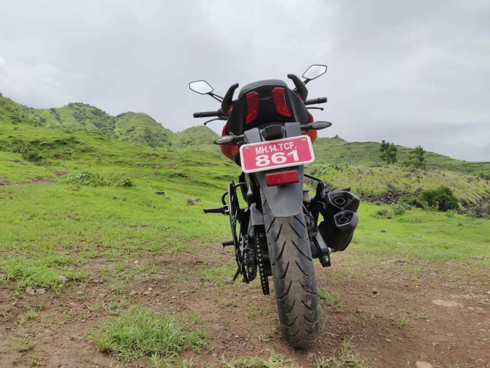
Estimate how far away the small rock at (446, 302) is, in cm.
302.9
